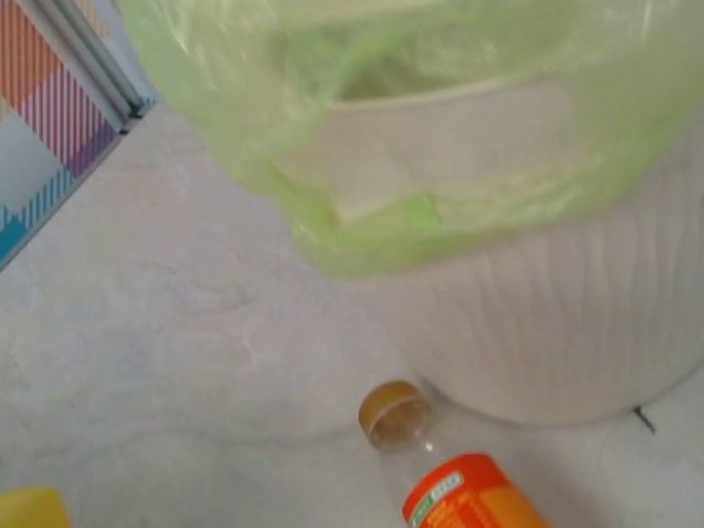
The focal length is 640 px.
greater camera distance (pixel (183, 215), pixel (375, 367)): pixel (183, 215)
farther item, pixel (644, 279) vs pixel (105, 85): pixel (105, 85)
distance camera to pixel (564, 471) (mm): 343
